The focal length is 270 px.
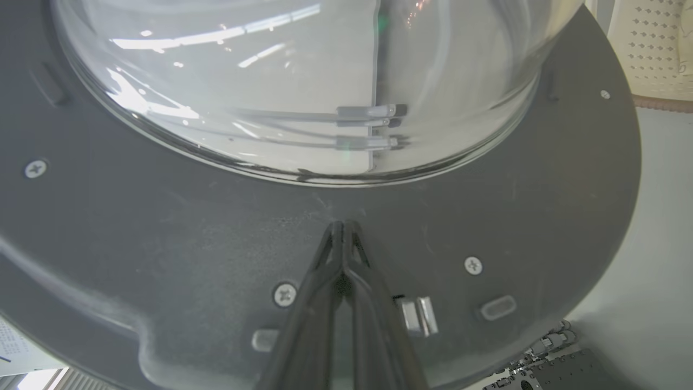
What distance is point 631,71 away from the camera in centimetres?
37.9

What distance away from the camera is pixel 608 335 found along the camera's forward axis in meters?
0.394

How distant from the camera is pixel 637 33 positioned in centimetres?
36.6

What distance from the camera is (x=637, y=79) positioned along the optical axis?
0.371m

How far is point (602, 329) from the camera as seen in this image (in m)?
0.402

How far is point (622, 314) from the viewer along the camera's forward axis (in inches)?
14.98

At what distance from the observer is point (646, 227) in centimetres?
36.2

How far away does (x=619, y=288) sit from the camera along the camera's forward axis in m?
0.389

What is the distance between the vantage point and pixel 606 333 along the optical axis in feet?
1.301
